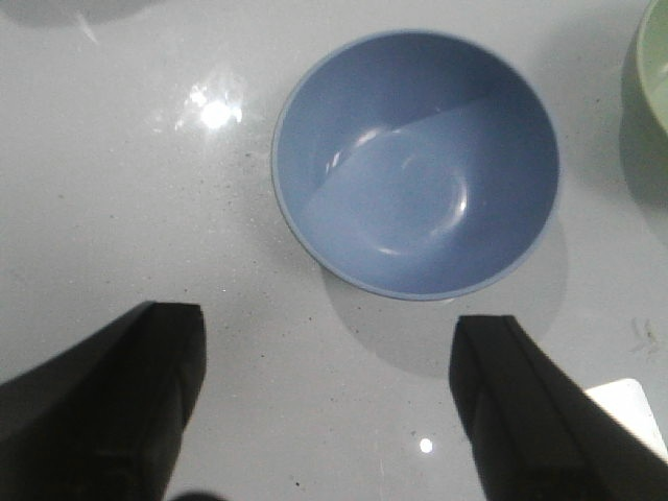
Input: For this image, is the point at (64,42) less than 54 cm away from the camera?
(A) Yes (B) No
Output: (A)
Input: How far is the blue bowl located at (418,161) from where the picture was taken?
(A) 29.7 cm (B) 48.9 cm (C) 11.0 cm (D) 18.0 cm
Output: (A)
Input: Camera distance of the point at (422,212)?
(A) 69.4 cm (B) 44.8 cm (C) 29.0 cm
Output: (C)
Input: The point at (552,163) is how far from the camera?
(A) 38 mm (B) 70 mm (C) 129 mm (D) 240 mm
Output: (D)
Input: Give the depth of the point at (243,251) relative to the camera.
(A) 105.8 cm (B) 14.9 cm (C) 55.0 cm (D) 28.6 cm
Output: (D)
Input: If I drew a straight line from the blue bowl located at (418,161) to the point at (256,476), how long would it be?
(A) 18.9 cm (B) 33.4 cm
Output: (A)
